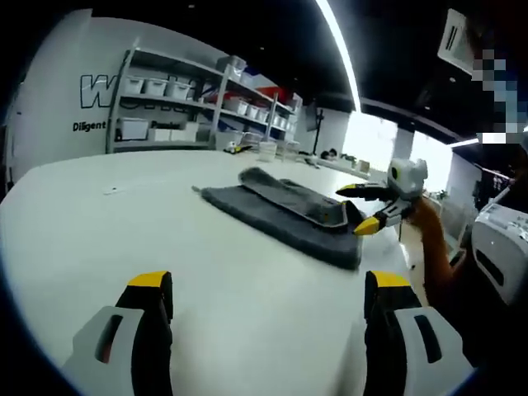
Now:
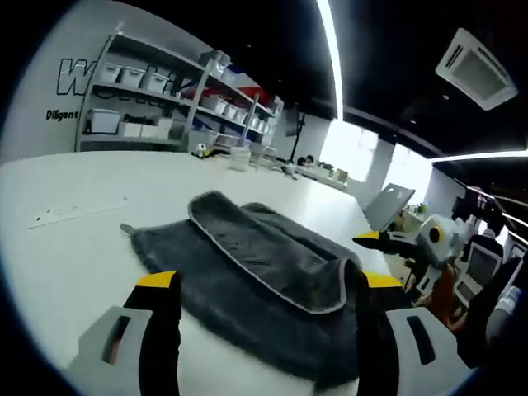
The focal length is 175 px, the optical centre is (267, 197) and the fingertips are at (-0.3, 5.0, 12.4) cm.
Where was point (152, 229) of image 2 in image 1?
[215, 188]
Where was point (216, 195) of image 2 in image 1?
[257, 169]
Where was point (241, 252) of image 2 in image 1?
[278, 198]
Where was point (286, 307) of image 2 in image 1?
[309, 223]
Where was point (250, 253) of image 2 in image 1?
[284, 199]
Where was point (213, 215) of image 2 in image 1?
[256, 182]
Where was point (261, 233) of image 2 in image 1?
[291, 191]
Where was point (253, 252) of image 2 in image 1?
[286, 198]
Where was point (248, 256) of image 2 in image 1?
[283, 200]
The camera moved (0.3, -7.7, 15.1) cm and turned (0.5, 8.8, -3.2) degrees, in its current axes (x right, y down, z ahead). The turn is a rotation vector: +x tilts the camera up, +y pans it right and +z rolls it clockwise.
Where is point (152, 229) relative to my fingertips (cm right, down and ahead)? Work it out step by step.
Match in image 1: (215, 188)
Lens distortion: too large to triangulate
Depth by eye ≈ 22.9 cm
Right of the camera ≈ -18.1 cm
Down from the camera ≈ 5.1 cm
From the fingertips = (right, down, depth) − fingertips = (-18.1, 5.1, 22.9) − (-0.3, 5.0, 12.4) = (-17.8, 0.1, 10.5) cm
Would the fingertips close on that exact spot? no
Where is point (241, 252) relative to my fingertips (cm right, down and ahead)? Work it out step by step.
Match in image 1: (278, 198)
Lens distortion: small
With the camera's turn undone = (278, 198) rotated by (-0.5, -8.8, 3.2) degrees = (251, 199)
Parallax in y = 199 − 252 = -53 px
Pixels from centre = 199 − 197 = 2 px
Depth = (focal length × move down − pixels from centre × move ahead) ÷ parallax = (175 × (-7.7) − 2 × 15.1) ÷ (-53) = (-1347.5 − 30.2) ÷ (-53) = -1377.7 ÷ (-53) = 26.0 cm
Right of the camera ≈ -3.9 cm
Down from the camera ≈ 8.6 cm
From the fingertips = (right, down, depth) − fingertips = (-3.9, 8.6, 26.0) − (-0.3, 5.0, 12.4) = (-3.6, 3.6, 13.6) cm
Would the fingertips close on that exact spot? no
